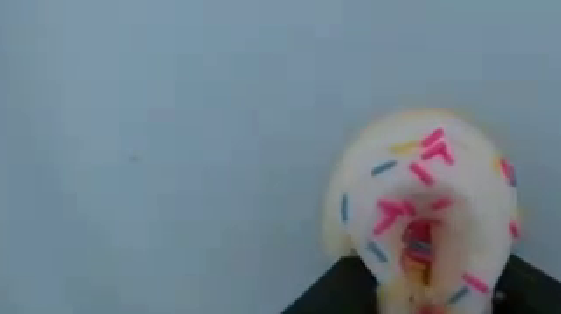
nearer to lens (pixel 481,227 / pixel 41,0):
pixel 481,227
camera depth of pixel 460,109 (cm):
9.0
depth reading for pixel 404,86 (cm):
9.1
pixel 551,274 distance from lens (cm):
8.9
Euclidean distance pixel 460,109 to pixel 41,0 (cm):
7.4
pixel 519,203 depth estimate (cm):
9.0
pixel 270,257 depth estimate (cm):
10.0
direct distance pixel 270,257–pixel 481,227 (cm):
3.7
